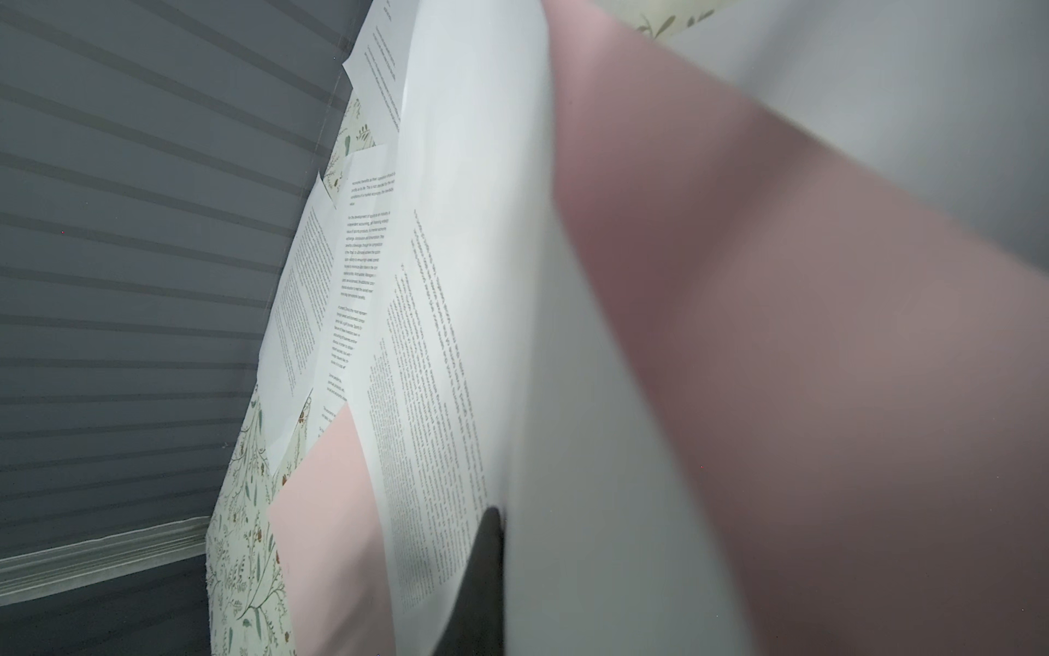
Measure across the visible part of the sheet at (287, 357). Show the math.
Physical size ~ 32.7 cm
Endpoints: (266, 456), (324, 186)
Size in pixels = sqrt((324 - 266)**2 + (456 - 186)**2) = 276 px
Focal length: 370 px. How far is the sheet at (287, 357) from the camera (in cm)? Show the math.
Depth = focal length * physical size / size in pixels = 370 * 32.7 / 276 = 43.8 cm
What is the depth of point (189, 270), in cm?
45.8
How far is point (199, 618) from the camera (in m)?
0.624
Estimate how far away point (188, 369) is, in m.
0.529
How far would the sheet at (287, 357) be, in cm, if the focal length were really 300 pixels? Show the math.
Depth = focal length * physical size / size in pixels = 300 * 32.7 / 276 = 35.5 cm
